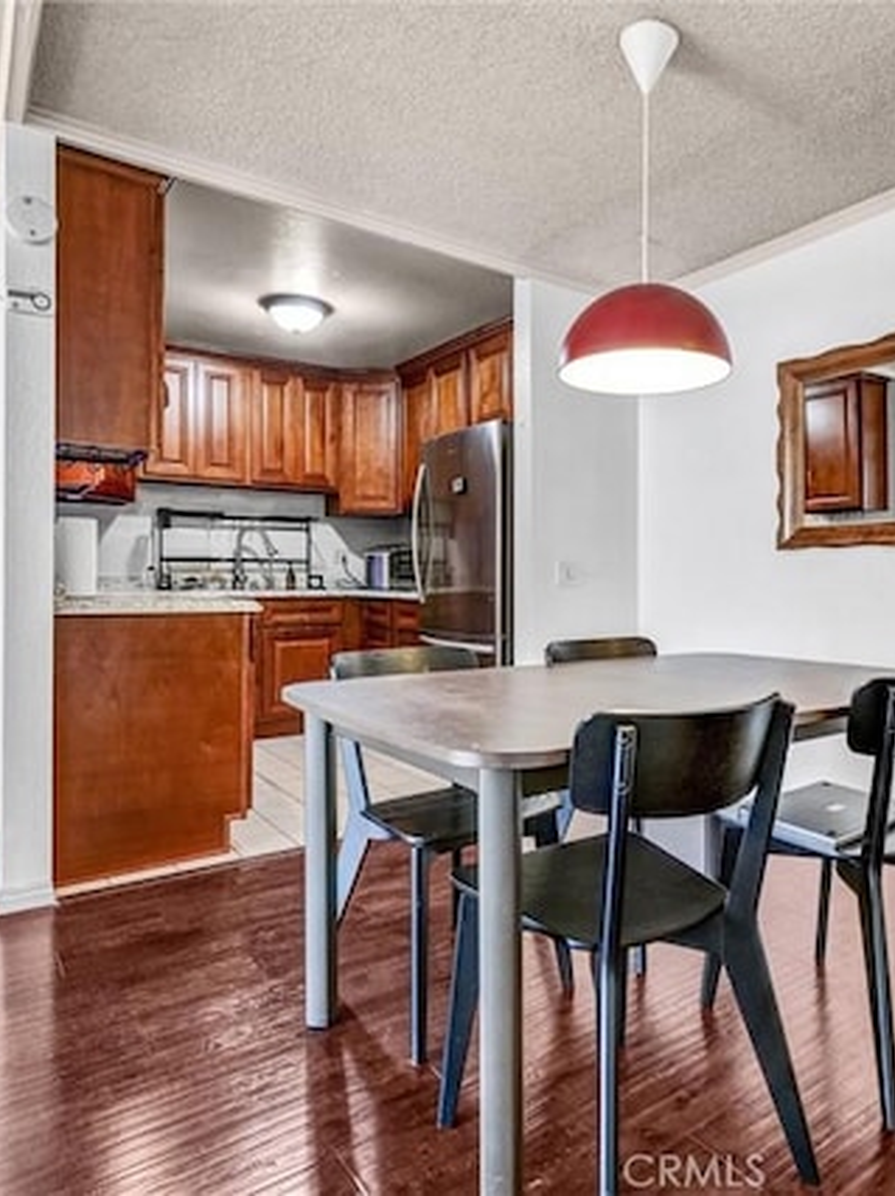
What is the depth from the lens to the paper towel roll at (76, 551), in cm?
316.0
